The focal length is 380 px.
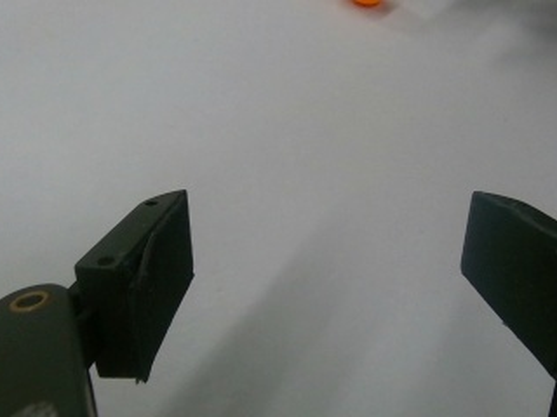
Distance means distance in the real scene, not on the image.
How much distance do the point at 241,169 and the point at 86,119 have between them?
0.087 metres

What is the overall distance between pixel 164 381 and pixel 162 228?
76mm

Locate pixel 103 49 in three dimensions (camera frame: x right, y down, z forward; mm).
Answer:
(-108, -99, 236)

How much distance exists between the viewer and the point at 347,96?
23.0cm

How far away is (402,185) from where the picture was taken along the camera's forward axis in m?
0.192

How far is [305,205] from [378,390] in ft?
0.274

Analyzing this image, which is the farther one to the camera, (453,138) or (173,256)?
(453,138)

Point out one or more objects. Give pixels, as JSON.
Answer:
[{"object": "ball", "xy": [368, 2]}]

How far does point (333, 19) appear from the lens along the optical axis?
281mm

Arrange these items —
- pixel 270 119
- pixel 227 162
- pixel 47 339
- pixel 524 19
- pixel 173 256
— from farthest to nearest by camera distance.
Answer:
pixel 524 19 > pixel 270 119 > pixel 227 162 > pixel 173 256 > pixel 47 339

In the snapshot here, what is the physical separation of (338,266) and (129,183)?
10.4 cm

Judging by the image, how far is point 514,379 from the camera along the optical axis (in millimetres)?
140

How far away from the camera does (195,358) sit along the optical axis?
137mm

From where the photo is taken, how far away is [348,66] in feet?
0.813

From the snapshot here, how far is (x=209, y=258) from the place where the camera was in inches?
6.31

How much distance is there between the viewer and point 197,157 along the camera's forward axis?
0.192 metres

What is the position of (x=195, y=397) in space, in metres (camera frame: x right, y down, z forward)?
(-0.028, 0.065, 0.130)

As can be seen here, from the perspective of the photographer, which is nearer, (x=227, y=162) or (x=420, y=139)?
(x=227, y=162)
